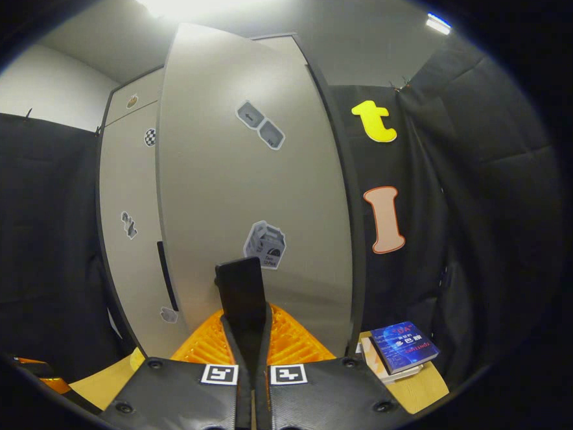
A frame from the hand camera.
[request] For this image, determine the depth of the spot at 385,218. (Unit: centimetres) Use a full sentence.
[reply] The distance from the camera to the spot at 385,218 is 84 cm.
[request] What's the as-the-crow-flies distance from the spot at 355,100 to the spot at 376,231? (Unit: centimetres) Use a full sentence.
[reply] The actual distance between the spot at 355,100 and the spot at 376,231 is close to 74 cm.
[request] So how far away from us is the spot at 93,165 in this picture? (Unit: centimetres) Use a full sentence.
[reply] Measured from the camera, the spot at 93,165 is 85 cm away.
